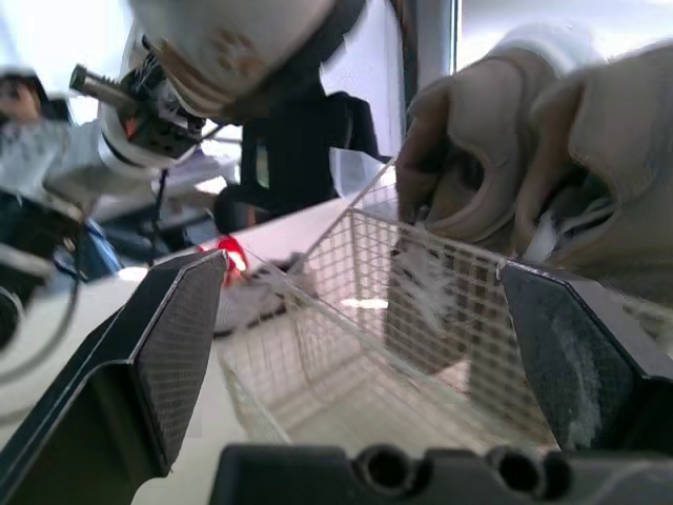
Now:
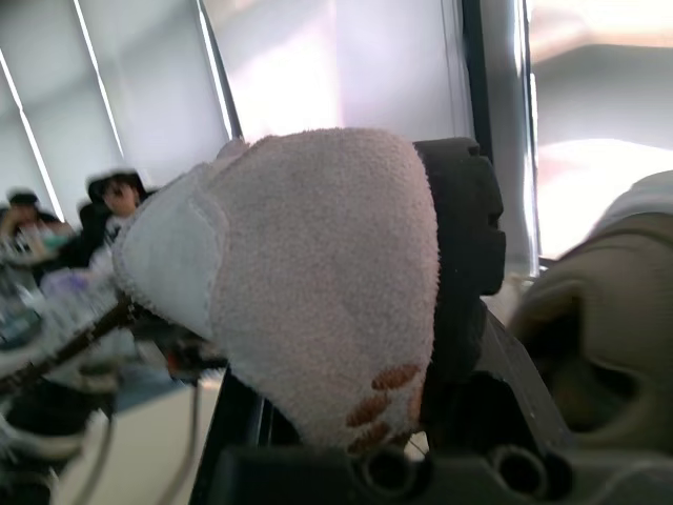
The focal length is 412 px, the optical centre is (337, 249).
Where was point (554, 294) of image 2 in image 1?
[436, 99]
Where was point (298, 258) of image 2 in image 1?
out of view
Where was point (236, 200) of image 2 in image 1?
out of view
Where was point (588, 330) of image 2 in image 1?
[456, 120]
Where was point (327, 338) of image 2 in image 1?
out of view
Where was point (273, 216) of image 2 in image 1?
out of view
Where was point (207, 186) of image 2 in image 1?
out of view
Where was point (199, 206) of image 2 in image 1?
out of view
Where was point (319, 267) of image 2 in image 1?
out of view
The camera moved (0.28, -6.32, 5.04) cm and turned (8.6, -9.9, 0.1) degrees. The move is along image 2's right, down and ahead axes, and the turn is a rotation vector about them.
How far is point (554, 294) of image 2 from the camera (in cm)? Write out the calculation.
Same point in image 1: (436, 99)
Lens distortion: small
Corrected for the turn = (436, 99) rotated by (-8.6, 9.9, -0.1) degrees = (509, 159)
Parallax in y = 159 - 294 = -135 px
Pixels from centre = 159 - 249 = -90 px
Depth = (focal length * move down - pixels from centre * move ahead) / parallax = (412 * (-6.32) - (-90) * 5.04) / (-135) = (-2603.84 - (-453.6)) / (-135) = -2150.24 / (-135) = 15.9 cm
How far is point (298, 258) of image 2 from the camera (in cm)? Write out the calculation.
Same point in image 1: out of view, so can't triangulate
Depth by eye: about 5.5 cm
